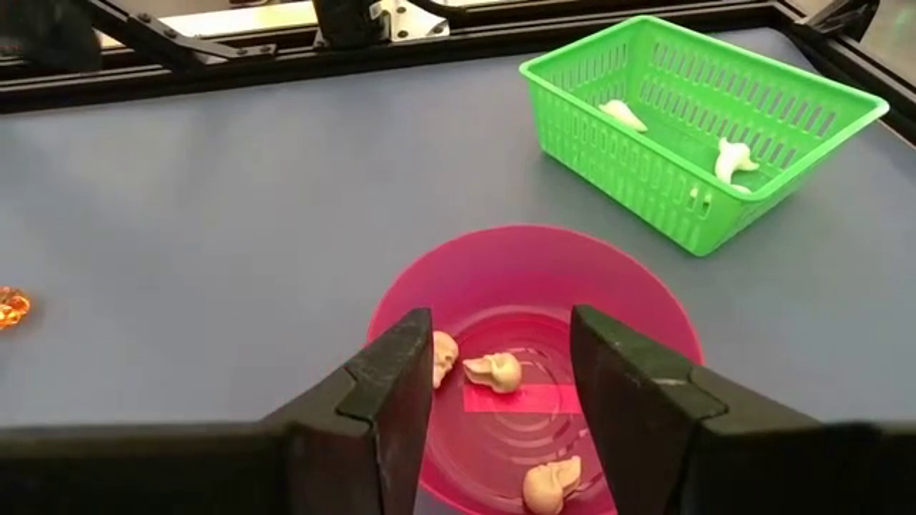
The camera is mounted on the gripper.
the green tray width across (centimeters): 14.6
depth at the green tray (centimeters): 31.4
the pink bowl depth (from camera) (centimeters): 22.1
